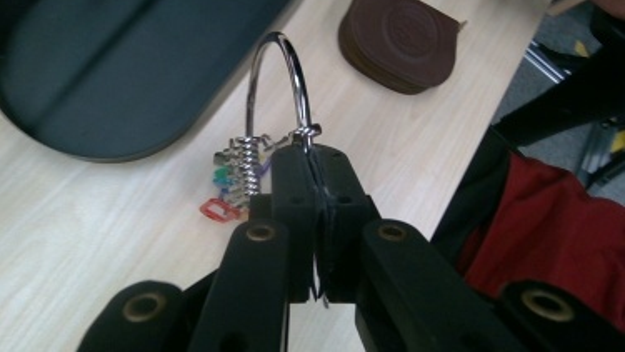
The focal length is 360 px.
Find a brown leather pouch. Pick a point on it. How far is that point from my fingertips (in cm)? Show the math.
Where the fingertips would meet: pixel (304, 172), depth ≈ 11.2 cm
Brown leather pouch: pixel (397, 35), depth ≈ 31.3 cm
Ahead = object depth − fingertip depth = 31.3 − 11.2 = 20.1 cm
Right of the fingertips ≈ 10.0 cm
Down from the fingertips ≈ -10.7 cm
Total distance = √(ahead² + right² + down²) = √(20.1² + 10.0² + (-10.7)²) = 24.9 cm
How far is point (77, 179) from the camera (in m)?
0.254
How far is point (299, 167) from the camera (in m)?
0.098
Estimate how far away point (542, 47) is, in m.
1.327
